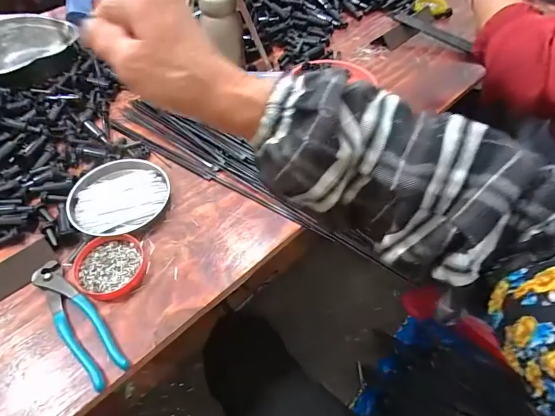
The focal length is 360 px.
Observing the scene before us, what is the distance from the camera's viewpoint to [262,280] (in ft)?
4.26

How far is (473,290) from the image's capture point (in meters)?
0.24

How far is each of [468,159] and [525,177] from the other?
0.096ft

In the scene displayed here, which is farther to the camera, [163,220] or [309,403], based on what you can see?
[309,403]

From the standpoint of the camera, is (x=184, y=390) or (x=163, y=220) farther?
(x=184, y=390)

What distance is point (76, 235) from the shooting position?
0.43 metres

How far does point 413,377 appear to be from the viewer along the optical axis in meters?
1.01

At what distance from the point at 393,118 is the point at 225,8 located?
0.48 metres

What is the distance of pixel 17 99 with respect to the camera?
1.912 feet

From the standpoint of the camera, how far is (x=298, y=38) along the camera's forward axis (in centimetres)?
76.3

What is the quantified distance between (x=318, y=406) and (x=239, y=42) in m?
0.62

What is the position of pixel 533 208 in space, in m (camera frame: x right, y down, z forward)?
(0.140, 0.000, 0.212)

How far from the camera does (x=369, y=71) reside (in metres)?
0.69

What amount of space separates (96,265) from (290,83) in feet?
1.07

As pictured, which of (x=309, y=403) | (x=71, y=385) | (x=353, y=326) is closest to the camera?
(x=71, y=385)

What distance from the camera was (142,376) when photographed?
106.8cm

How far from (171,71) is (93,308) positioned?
0.957ft

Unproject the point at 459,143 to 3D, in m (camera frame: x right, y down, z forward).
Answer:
(0.107, -0.038, 0.226)

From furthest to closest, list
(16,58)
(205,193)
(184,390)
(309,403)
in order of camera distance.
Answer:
(184,390) > (16,58) > (309,403) > (205,193)

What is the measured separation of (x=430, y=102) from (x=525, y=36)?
0.532ft

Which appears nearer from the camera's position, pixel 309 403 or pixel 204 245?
pixel 204 245

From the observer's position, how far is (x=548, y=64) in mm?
460

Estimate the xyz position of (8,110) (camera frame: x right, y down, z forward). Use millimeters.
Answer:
(-448, -163, 558)
